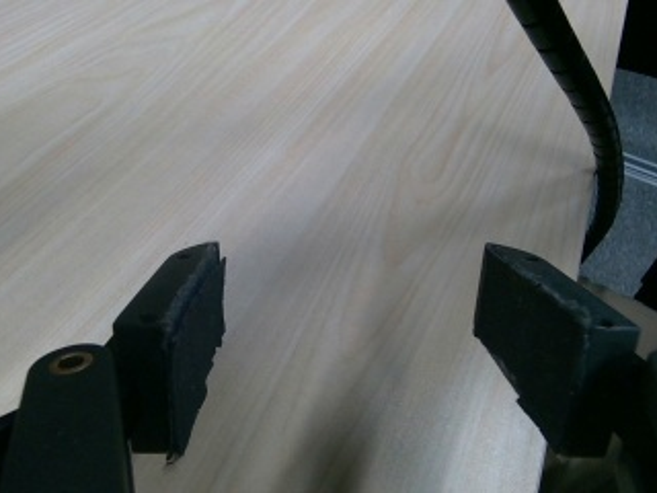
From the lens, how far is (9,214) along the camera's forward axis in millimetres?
172

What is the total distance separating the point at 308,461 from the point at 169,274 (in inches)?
3.12

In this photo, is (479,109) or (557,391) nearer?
(557,391)

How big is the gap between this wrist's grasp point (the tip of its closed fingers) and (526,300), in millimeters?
43

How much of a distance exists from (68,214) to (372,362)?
13.2 cm

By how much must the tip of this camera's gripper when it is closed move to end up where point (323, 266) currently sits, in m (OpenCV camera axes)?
(-0.007, 0.000, 0.059)

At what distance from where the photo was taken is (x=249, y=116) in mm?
219

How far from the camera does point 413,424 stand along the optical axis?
14.2 centimetres

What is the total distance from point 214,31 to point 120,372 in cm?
24.3

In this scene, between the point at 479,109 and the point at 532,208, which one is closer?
the point at 532,208

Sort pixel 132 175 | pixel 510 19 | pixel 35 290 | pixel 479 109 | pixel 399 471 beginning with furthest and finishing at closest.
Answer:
1. pixel 510 19
2. pixel 479 109
3. pixel 132 175
4. pixel 35 290
5. pixel 399 471

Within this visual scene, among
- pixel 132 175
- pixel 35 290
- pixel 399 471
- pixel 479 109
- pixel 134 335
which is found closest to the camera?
pixel 134 335

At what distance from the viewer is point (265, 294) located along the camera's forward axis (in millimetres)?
163

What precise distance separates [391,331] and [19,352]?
0.125 meters

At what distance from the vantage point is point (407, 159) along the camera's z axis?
21.2cm

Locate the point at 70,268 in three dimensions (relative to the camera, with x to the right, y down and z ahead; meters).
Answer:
(-0.096, 0.008, 0.162)

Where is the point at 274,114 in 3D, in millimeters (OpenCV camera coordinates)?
(-27, -66, 222)

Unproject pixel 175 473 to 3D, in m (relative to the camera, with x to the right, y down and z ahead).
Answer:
(-0.044, 0.066, 0.127)

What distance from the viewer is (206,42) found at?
0.252m

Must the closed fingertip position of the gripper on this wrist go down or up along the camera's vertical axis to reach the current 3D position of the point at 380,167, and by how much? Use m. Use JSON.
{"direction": "up", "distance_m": 0.044}

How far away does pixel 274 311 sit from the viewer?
0.159 m

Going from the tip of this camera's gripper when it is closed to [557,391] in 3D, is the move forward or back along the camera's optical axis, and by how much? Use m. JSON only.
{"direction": "back", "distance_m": 0.038}

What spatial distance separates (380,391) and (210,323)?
7.6cm

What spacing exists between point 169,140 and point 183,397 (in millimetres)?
158

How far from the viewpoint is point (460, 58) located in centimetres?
26.6

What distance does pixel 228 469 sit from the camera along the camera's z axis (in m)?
0.129
